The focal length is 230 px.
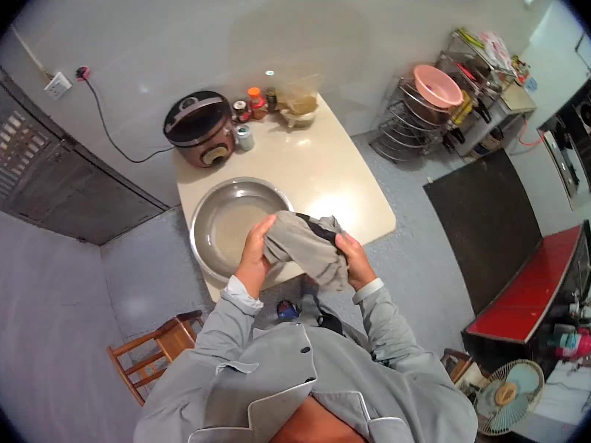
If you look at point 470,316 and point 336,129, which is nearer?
point 336,129

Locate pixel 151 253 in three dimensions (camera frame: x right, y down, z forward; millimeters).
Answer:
(-1062, 230, 1420)

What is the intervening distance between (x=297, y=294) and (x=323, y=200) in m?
0.706

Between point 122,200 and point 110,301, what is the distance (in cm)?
84.3

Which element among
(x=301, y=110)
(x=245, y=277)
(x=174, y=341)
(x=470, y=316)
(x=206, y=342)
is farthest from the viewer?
(x=470, y=316)

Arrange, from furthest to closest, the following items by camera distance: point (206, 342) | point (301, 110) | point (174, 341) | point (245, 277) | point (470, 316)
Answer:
point (470, 316) → point (174, 341) → point (301, 110) → point (245, 277) → point (206, 342)

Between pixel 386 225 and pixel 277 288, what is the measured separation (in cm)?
91.5

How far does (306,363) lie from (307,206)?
75.4 cm

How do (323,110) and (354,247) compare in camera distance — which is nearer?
(354,247)

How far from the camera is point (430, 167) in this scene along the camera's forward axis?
5.196ft

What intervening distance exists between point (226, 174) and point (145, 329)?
1.368m

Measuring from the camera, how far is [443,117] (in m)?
1.157

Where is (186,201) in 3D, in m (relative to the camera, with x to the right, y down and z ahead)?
(-0.464, -0.084, 0.887)

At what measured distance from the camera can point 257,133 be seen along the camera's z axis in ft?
3.149

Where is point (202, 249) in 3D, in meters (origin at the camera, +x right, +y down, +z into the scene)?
(-0.335, 0.099, 0.769)

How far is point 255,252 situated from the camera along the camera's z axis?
0.446 m

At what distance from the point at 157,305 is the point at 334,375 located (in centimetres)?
159.8

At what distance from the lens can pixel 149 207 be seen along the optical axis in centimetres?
139.0

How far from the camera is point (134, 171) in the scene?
3.603 ft

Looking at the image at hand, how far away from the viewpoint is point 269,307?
136.4cm

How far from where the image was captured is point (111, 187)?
1015 millimetres

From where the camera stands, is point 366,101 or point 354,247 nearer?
point 354,247

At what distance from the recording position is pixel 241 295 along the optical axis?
0.418 metres
